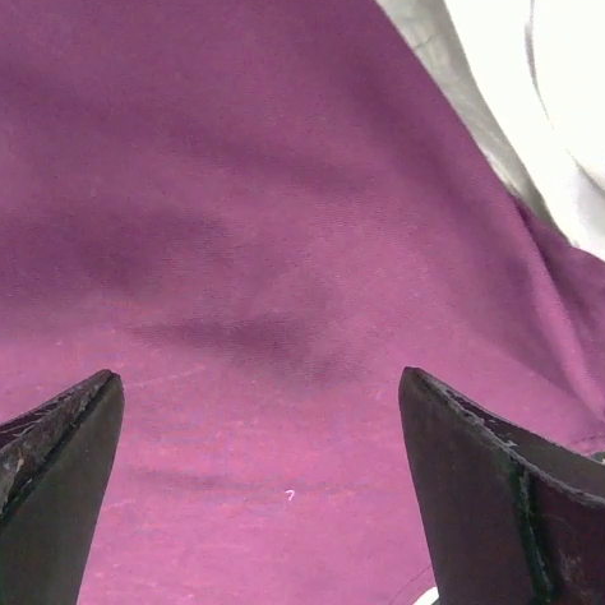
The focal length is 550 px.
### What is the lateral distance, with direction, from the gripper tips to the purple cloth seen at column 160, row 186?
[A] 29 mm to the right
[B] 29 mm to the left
[B]

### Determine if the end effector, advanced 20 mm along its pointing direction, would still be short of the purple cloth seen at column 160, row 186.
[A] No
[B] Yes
[B]

